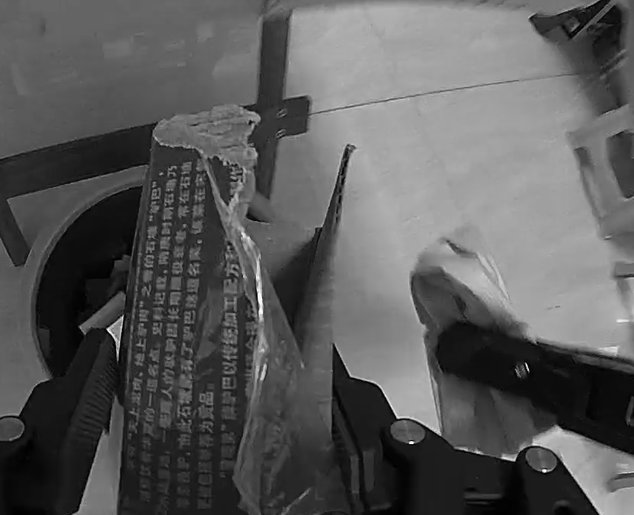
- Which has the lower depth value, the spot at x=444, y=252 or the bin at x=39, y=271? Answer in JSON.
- {"value": "spot at x=444, y=252"}
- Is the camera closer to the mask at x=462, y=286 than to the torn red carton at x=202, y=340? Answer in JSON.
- {"value": false}
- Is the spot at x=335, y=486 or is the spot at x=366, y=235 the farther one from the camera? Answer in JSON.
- {"value": "spot at x=366, y=235"}
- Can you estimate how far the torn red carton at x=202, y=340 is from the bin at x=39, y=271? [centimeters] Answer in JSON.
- {"value_cm": 28.6}
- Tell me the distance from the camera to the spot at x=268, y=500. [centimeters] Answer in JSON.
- {"value_cm": 8.3}
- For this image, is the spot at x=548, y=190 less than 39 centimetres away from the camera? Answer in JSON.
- {"value": false}
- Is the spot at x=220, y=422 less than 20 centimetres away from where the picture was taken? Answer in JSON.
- {"value": true}
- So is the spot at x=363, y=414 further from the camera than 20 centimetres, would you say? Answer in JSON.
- {"value": false}
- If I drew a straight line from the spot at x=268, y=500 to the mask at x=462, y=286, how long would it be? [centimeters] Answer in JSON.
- {"value_cm": 8.8}
